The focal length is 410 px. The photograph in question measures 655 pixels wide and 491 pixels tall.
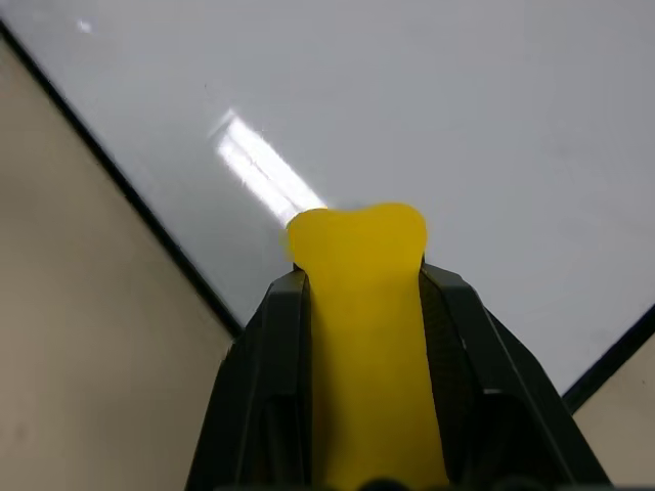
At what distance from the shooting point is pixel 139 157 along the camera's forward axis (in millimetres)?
130

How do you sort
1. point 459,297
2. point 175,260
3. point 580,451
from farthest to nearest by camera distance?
point 175,260
point 459,297
point 580,451

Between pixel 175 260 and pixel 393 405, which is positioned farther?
pixel 175 260

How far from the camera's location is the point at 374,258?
95 millimetres

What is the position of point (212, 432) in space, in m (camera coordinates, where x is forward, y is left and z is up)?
(0.059, 0.016, -0.028)

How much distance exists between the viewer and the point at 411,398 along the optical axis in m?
0.084

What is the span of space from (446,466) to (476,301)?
0.100 feet

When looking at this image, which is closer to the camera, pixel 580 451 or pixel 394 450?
pixel 580 451

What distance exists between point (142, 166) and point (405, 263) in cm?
8.9

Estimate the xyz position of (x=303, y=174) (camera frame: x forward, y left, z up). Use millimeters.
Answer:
(126, 6, 22)

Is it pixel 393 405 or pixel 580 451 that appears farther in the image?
pixel 393 405

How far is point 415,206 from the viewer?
0.402 ft

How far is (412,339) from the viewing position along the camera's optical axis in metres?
0.089

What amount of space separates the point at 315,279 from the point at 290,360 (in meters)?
0.031

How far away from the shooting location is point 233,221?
0.398 ft

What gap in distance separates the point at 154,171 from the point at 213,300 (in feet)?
0.158

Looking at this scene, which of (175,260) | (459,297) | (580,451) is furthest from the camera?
(175,260)

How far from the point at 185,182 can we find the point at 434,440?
0.324 ft

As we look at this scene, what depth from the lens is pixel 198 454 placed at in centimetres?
5.7

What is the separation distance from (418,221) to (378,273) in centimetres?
1.6

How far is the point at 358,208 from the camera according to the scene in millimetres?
123

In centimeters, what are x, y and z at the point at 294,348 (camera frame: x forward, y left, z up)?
(6.7, 0.5, -1.7)

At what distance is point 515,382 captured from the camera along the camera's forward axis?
0.202 ft
